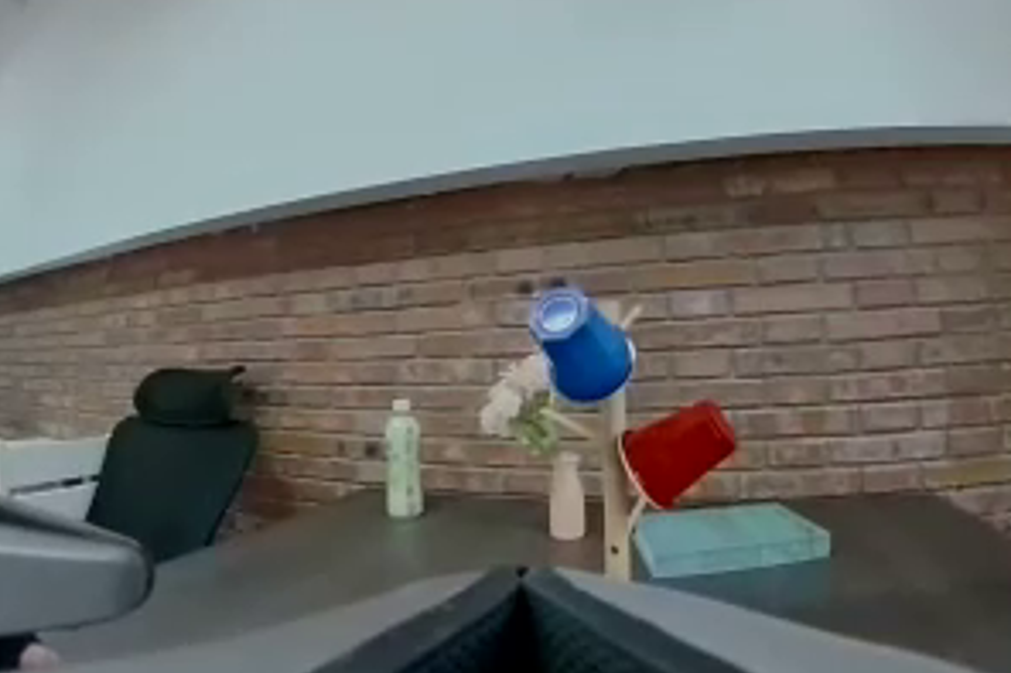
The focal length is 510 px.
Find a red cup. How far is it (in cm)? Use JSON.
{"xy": [664, 456], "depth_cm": 38.5}
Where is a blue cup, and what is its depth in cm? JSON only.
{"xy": [589, 353], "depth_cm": 38.0}
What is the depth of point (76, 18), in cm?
172.2
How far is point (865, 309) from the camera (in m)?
0.874
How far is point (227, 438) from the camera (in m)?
1.102
